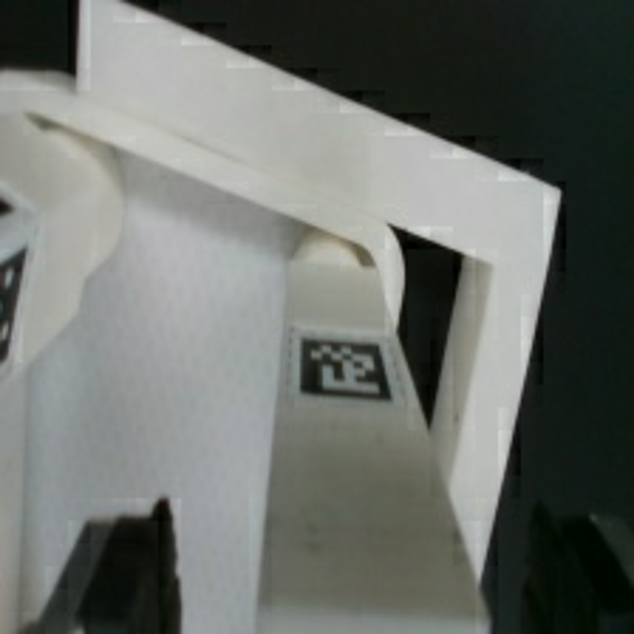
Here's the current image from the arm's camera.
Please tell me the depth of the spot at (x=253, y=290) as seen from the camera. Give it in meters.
The spot at (x=253, y=290) is at a depth of 0.191 m.
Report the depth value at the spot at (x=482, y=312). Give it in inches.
The distance from the camera to the spot at (x=482, y=312) is 6.8 in.
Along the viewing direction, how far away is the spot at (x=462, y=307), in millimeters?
From the lens, the spot at (x=462, y=307) is about 190 mm away.
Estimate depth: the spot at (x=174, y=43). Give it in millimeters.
From the lens, the spot at (x=174, y=43) is about 150 mm away.
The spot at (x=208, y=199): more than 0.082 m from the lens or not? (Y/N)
Y
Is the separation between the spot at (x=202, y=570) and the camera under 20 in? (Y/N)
Y
